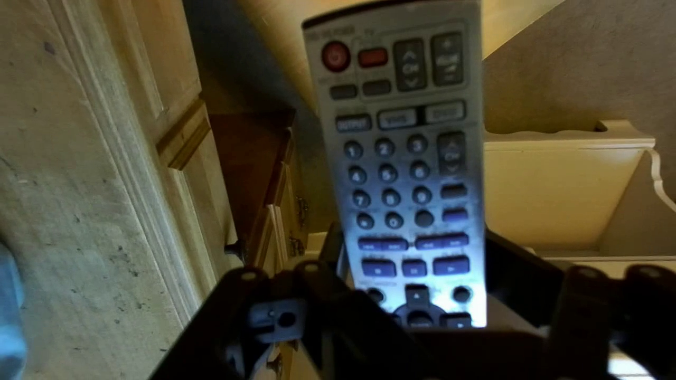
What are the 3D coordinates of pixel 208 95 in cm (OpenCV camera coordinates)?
(-31.9, -23.6, 93.6)

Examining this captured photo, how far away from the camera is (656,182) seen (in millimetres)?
896

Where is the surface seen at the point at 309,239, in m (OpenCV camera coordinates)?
(-0.092, 0.136, 1.129)

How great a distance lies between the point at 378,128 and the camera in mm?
122

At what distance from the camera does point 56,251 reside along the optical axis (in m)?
0.26

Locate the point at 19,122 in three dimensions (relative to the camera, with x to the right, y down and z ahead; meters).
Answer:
(-0.168, -0.037, 0.203)

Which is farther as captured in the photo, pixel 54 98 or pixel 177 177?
pixel 177 177

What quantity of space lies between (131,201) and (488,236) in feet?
0.67

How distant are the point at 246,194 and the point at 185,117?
1.332 ft

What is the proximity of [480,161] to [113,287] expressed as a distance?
26.7cm

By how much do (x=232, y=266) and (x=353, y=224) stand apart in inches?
10.64

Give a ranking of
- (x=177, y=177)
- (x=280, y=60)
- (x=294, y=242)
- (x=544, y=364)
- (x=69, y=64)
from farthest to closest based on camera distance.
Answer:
(x=294, y=242), (x=280, y=60), (x=177, y=177), (x=69, y=64), (x=544, y=364)

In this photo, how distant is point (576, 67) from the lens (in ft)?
3.01

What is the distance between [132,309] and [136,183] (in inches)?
4.52

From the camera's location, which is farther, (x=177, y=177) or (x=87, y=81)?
(x=177, y=177)

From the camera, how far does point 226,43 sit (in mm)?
857

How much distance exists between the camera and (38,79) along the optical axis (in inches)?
7.49

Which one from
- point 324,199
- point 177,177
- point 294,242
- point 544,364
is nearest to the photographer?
point 544,364

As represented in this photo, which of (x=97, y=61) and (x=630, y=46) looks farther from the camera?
(x=630, y=46)

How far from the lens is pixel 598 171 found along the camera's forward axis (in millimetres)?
945

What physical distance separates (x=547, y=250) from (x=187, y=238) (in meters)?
1.07

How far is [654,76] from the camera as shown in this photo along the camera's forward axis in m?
0.93

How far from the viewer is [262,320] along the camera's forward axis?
0.364 ft
